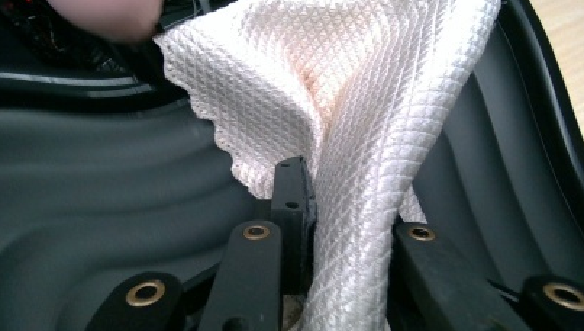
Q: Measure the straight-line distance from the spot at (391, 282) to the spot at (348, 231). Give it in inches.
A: 0.6 in
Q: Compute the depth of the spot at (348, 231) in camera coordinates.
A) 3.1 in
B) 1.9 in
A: A)
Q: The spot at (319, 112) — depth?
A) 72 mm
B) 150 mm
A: B)
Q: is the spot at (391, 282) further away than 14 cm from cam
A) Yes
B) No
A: B)
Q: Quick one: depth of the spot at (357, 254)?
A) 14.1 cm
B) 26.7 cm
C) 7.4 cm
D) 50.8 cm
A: C)
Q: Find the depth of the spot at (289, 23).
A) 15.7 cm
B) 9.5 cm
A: A)
